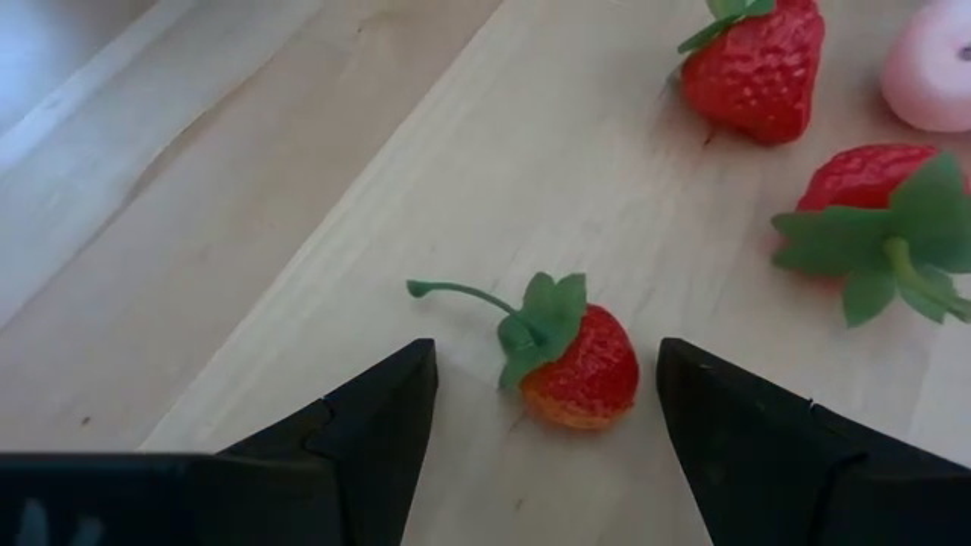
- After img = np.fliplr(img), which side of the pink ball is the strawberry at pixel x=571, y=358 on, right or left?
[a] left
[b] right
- b
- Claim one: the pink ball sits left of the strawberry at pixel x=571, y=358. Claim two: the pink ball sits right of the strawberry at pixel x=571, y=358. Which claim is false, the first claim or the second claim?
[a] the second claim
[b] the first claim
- b
